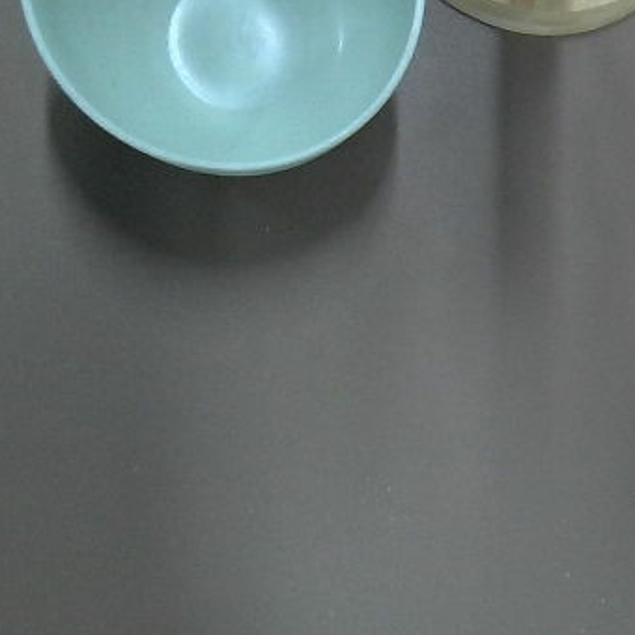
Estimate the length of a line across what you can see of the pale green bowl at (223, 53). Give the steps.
Physical span ≈ 12.2 cm
Opposite edges: (42, 55), (411, 55)
Apparent span = 411 - 42 = 369 px
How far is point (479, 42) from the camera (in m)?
0.361
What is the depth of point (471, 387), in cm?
35.6
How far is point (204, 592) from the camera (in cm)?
33.9
